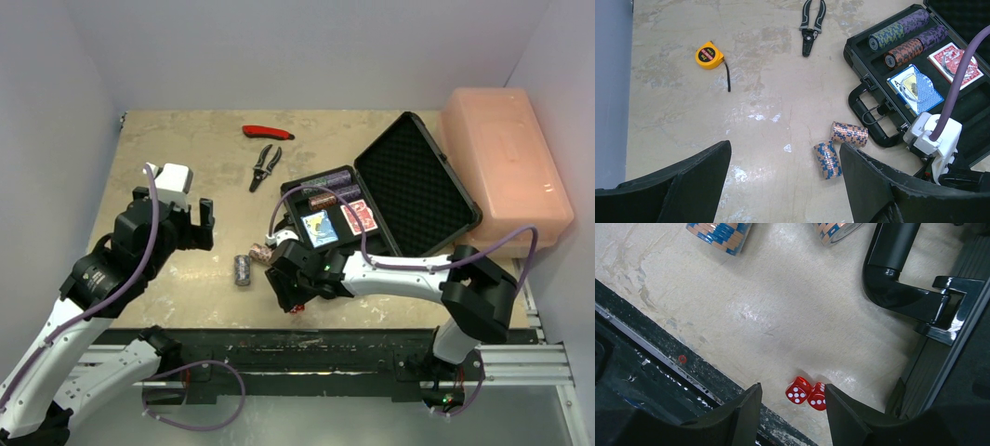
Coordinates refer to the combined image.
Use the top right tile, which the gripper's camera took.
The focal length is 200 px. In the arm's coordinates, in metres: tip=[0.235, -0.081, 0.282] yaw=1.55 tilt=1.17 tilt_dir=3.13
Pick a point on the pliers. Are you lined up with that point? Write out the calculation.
Pliers: at (808, 36)
Spot straight below the gripper: (794, 168)
Gap right in the picture ~ 0.033 m
Gap up in the picture ~ 0.308 m
Picture right, in the arm's axes = (cos(yaw), sin(yaw)) = (cos(1.55), sin(1.55)) = (0.021, 1.000)
Picture up, in the arm's axes = (-sin(yaw), cos(yaw)) = (-1.000, 0.021)
Move = gap right * picture right + gap up * picture up = 0.033 * (0.021, 1.000) + 0.308 * (-1.000, 0.021) = (-0.307, 0.039) m
Goal = tip + move = (0.235, -0.081) + (-0.307, 0.039) = (-0.072, -0.042) m
Length of the move = sqrt((-0.307)**2 + 0.039**2) = 0.309 m
Lined up (within 0.02 m)? 0.309 >= 0.02, so no
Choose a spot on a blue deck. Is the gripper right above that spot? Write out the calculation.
Blue deck: at (915, 89)
Spot straight below the gripper: (794, 168)
Gap right in the picture ~ 0.233 m
Gap up in the picture ~ 0.142 m
Picture right, in the arm's axes = (cos(yaw), sin(yaw)) = (cos(1.55), sin(1.55)) = (0.021, 1.000)
Picture up, in the arm's axes = (-sin(yaw), cos(yaw)) = (-1.000, 0.021)
Move = gap right * picture right + gap up * picture up = 0.233 * (0.021, 1.000) + 0.142 * (-1.000, 0.021) = (-0.137, 0.236) m
Goal = tip + move = (0.235, -0.081) + (-0.137, 0.236) = (0.098, 0.155) m
Length of the move = sqrt((-0.137)**2 + 0.236**2) = 0.273 m
Lined up (within 0.02 m)? 0.273 >= 0.02, so no
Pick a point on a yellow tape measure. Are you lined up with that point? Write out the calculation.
Yellow tape measure: at (709, 54)
Spot straight below the gripper: (794, 168)
Gap right in the picture ~ -0.198 m
Gap up in the picture ~ 0.250 m
Picture right, in the arm's axes = (cos(yaw), sin(yaw)) = (cos(1.55), sin(1.55)) = (0.021, 1.000)
Picture up, in the arm's axes = (-sin(yaw), cos(yaw)) = (-1.000, 0.021)
Move = gap right * picture right + gap up * picture up = -0.198 * (0.021, 1.000) + 0.250 * (-1.000, 0.021) = (-0.254, -0.193) m
Goal = tip + move = (0.235, -0.081) + (-0.254, -0.193) = (-0.019, -0.274) m
Length of the move = sqrt((-0.254)**2 + (-0.193)**2) = 0.319 m
Lined up (within 0.02 m)? 0.319 >= 0.02, so no
